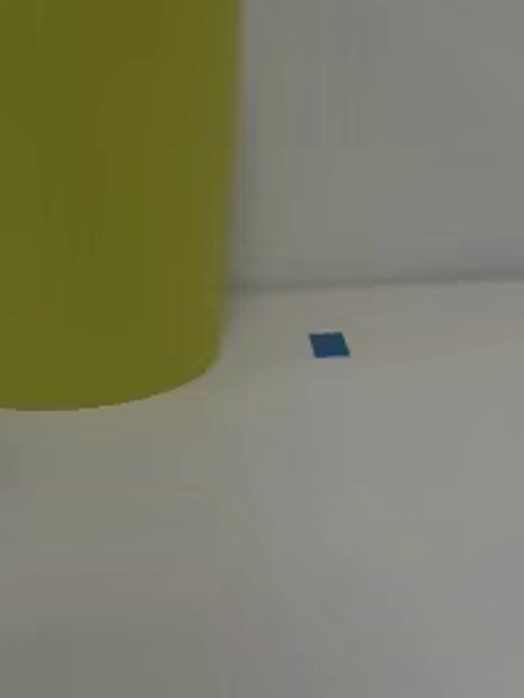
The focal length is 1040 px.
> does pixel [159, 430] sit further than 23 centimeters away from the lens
Yes.
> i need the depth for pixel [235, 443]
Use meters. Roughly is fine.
0.46 meters.
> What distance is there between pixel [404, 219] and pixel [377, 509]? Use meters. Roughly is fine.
0.31 meters.
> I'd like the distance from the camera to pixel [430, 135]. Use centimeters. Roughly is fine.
65 centimeters.
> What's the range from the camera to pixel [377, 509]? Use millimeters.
398 millimeters.
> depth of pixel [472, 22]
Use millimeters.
627 millimeters.
